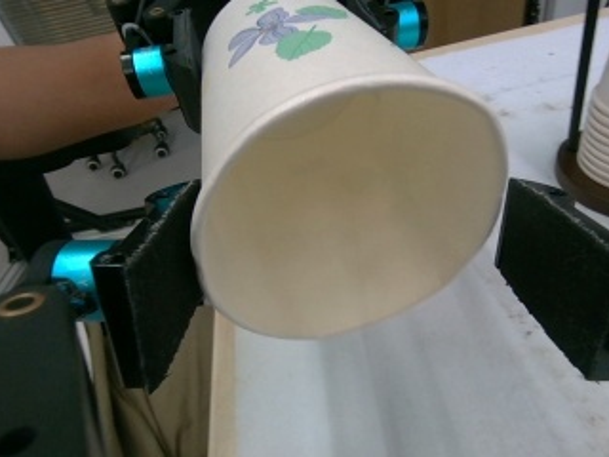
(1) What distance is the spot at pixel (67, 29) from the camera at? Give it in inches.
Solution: Its depth is about 81.0 in.
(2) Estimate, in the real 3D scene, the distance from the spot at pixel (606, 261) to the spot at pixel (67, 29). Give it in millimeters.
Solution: That's roughly 2527 mm.
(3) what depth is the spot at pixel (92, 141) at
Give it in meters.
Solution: Looks like 0.380 m.
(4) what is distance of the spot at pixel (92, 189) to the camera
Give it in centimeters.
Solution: I'd estimate 188.8 cm.
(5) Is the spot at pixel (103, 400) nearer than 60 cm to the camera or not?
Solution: yes
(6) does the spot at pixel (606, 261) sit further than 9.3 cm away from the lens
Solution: no
